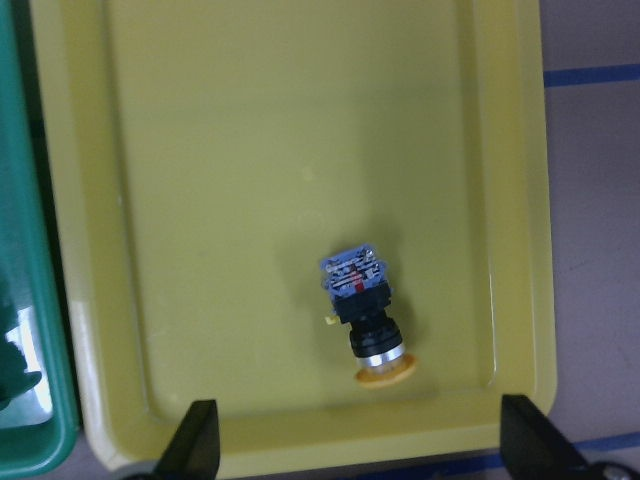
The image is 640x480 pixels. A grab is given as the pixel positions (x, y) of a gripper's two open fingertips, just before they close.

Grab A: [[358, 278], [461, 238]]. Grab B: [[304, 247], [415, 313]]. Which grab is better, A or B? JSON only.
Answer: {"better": "B", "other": "finger_hits_object"}

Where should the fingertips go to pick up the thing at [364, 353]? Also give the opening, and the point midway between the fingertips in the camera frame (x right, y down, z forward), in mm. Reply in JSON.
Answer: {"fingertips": [[318, 324], [407, 292]], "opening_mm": 56, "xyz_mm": [24, 40, 274]}

